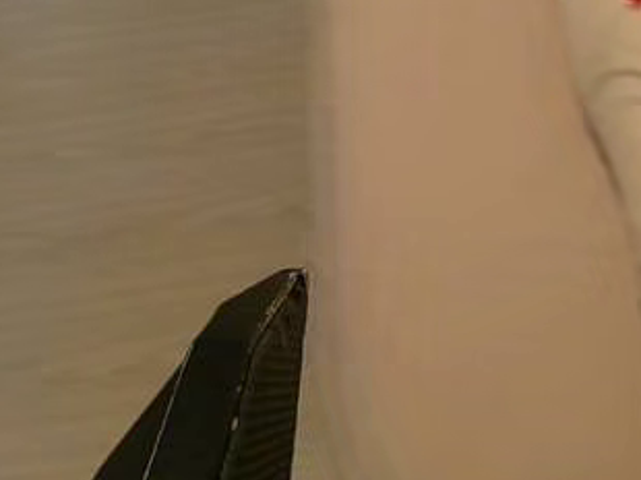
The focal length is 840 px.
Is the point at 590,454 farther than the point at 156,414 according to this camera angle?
Yes

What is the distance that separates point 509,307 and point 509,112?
14.4 centimetres

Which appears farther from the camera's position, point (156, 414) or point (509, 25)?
point (509, 25)

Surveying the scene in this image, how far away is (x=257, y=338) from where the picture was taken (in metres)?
0.094

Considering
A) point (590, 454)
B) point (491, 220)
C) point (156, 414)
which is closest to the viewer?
point (156, 414)

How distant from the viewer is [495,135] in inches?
21.47

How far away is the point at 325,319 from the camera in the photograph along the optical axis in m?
0.522

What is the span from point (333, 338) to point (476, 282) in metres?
0.091

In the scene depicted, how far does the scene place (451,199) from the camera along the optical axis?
52.6 cm

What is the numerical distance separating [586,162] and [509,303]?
110 mm

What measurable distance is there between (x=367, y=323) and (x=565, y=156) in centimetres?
16.6

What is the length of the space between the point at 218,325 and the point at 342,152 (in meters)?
0.477

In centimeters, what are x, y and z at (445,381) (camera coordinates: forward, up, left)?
(46.5, -7.8, -6.9)

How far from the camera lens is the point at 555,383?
17.75 inches

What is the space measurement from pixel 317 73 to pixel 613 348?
0.983 feet

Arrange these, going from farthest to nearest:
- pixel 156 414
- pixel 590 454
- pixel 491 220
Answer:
pixel 491 220 > pixel 590 454 > pixel 156 414

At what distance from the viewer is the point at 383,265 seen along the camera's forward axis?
1.684ft

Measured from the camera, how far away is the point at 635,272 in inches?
18.61

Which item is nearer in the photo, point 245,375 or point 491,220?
point 245,375

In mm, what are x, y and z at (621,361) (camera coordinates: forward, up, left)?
(448, -66, -163)

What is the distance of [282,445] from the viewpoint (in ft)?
0.314

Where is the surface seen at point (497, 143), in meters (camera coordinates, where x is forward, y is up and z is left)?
(0.541, 0.062, -0.115)

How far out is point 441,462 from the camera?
0.444 meters
